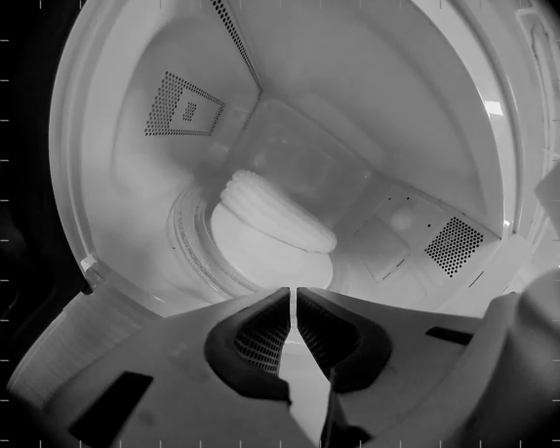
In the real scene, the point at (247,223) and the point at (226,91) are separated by 0.17 metres, point to point.
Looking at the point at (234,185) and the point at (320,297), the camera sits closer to the point at (320,297).
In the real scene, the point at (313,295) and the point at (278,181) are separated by 0.22 metres, point to point.
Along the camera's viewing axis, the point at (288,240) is 0.14 metres out.
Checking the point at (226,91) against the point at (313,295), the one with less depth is the point at (313,295).
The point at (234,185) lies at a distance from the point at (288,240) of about 0.07 metres.
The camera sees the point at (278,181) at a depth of 0.27 metres.
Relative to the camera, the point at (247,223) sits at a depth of 0.14 metres.
